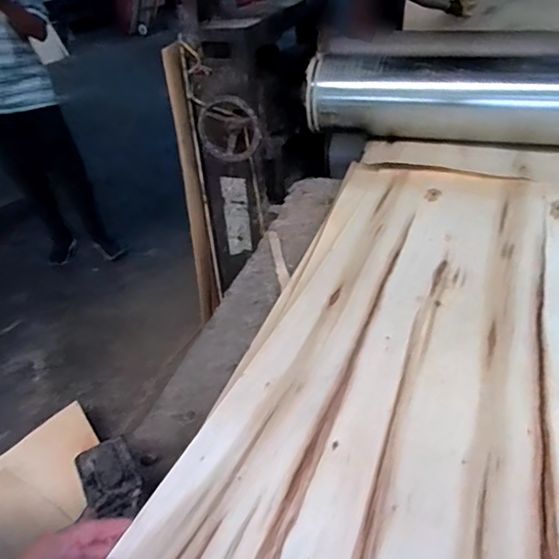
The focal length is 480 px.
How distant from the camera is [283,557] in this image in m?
0.47

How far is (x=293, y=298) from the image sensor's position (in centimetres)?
89.3

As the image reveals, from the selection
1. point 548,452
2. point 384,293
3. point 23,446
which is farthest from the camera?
point 23,446

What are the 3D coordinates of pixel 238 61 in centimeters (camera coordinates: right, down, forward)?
(-9.5, -50.4, 111.4)

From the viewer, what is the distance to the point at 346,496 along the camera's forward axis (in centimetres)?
54.3

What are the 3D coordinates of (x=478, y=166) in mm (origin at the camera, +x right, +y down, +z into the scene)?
(486, -277, 1176)

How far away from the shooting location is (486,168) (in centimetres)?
116.4

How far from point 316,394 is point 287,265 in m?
0.45

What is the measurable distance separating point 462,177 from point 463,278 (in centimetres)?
36.1

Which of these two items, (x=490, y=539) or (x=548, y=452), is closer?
(x=490, y=539)

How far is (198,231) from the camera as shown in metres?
1.41

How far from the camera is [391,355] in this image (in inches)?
29.23

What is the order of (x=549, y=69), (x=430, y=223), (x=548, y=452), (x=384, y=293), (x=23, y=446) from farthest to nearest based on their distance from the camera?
(x=23, y=446) > (x=549, y=69) > (x=430, y=223) > (x=384, y=293) > (x=548, y=452)

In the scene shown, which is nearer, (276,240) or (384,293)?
(384,293)

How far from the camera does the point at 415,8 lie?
2292mm

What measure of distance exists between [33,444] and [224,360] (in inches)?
44.84

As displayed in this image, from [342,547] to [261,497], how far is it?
0.321 ft

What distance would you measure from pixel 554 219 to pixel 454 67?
485 mm

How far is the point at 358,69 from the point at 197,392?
3.020 feet

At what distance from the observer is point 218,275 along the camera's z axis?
1488 mm

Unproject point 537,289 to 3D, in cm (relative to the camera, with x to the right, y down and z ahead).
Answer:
(46.1, 1.7, 85.9)

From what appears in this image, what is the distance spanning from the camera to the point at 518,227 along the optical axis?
99.2cm
